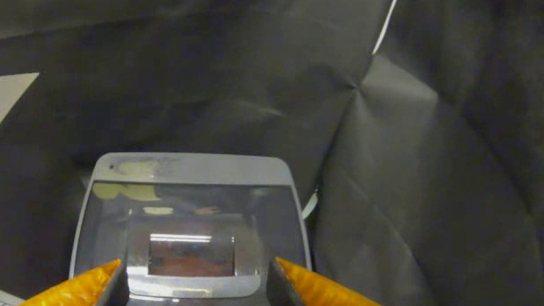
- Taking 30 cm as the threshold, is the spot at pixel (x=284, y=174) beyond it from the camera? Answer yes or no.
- yes
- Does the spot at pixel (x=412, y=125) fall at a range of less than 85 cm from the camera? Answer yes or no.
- yes
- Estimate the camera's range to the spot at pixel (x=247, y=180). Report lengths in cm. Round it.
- 50 cm
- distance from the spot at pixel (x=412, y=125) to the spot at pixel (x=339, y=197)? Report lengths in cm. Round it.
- 37 cm
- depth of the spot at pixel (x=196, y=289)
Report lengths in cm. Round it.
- 39 cm
